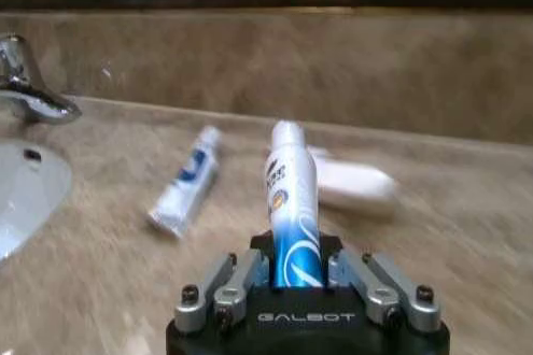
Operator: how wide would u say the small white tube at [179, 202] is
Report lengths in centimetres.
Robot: 4.1
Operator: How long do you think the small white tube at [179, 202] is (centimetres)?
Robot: 13.7
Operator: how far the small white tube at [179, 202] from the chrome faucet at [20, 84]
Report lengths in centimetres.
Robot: 37.9
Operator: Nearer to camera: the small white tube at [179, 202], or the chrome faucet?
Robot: small white tube
